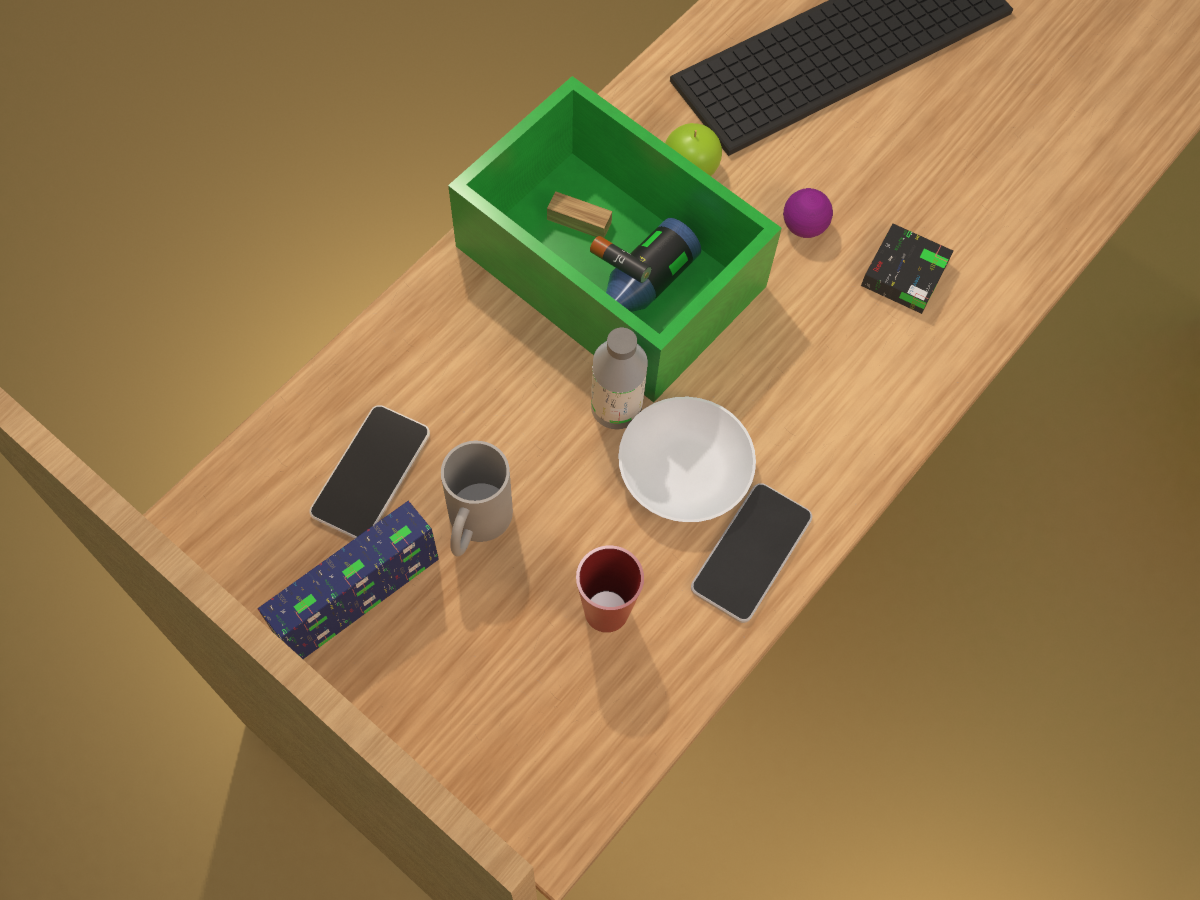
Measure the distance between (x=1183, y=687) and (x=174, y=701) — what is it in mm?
1598

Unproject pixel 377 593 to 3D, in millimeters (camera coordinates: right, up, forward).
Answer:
(-223, -144, 1382)

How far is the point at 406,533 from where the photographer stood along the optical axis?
134.5 centimetres

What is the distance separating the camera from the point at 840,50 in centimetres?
170.1

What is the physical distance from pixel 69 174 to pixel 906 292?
66.65 inches

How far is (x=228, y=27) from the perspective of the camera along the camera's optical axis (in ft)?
8.855

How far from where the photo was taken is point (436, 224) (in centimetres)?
252.3

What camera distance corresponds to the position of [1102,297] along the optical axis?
2498 mm

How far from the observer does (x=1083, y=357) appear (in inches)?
96.27

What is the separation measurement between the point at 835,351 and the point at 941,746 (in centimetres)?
87.7

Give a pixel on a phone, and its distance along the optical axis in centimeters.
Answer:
(751, 553), 143.3 centimeters

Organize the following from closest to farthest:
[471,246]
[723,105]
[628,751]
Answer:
[628,751]
[471,246]
[723,105]

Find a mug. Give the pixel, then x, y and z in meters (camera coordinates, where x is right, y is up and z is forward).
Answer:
(476, 482), at (-0.131, -0.034, 1.459)

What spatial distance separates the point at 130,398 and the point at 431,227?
24.08 inches

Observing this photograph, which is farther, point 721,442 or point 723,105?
point 723,105

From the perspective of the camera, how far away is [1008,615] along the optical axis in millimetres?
2243

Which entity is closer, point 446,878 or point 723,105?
point 446,878

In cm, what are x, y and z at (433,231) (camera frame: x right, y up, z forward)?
(-30.5, 40.0, 251.7)

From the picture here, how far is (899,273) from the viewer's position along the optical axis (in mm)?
1559
